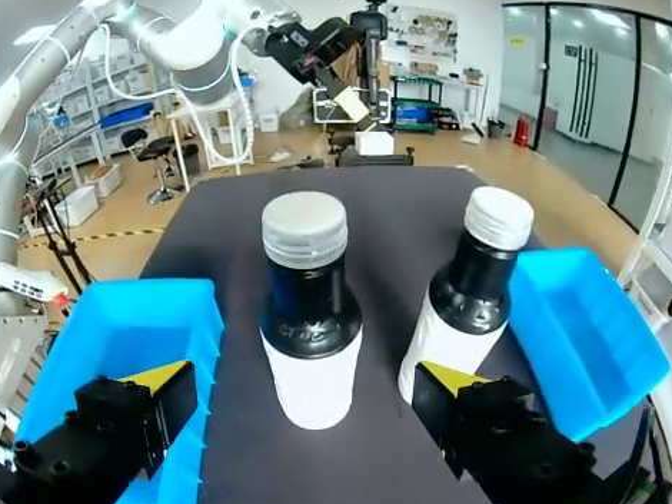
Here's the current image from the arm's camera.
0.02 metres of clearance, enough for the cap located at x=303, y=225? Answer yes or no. No.
